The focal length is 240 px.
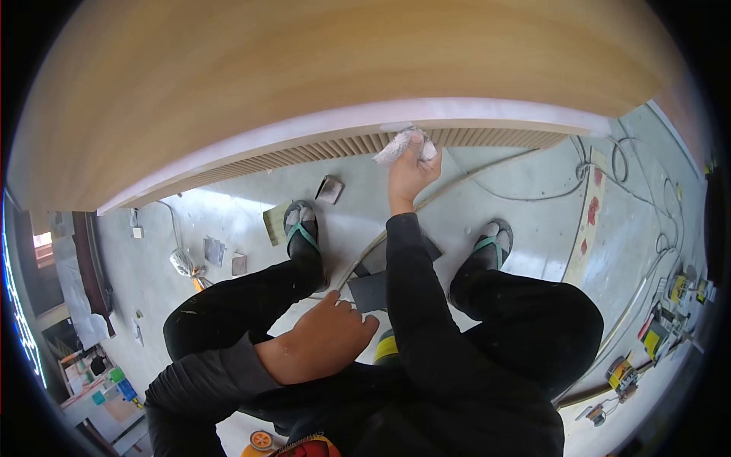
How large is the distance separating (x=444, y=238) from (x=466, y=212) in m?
0.093

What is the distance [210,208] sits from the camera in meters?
0.729

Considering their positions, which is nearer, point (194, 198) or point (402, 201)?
point (402, 201)

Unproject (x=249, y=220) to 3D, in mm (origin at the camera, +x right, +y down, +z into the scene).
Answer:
(-374, -22, 703)

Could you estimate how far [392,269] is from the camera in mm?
392

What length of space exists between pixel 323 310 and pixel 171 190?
3.003 feet

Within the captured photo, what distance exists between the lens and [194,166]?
400 millimetres

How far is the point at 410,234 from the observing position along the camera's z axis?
0.387 meters

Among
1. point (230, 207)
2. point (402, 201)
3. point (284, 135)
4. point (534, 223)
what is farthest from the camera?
point (230, 207)

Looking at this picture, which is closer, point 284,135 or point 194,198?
point 284,135

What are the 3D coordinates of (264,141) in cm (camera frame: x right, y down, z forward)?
(-17.1, -14.6, 35.9)

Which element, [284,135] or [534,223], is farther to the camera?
[534,223]

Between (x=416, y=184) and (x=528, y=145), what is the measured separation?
419 mm

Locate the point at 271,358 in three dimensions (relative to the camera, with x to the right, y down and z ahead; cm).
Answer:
(-9.7, 13.8, 20.6)

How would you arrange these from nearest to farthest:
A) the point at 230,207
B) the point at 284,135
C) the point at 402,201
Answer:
the point at 284,135
the point at 402,201
the point at 230,207

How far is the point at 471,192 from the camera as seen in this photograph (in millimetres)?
585

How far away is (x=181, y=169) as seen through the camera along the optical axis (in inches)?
15.98

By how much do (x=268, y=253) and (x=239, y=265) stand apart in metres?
0.127

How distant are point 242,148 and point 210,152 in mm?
77

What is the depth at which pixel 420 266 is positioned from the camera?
1.226ft

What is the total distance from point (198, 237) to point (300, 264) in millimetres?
510

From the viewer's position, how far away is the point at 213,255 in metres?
0.758

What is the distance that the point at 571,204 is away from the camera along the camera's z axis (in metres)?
0.522
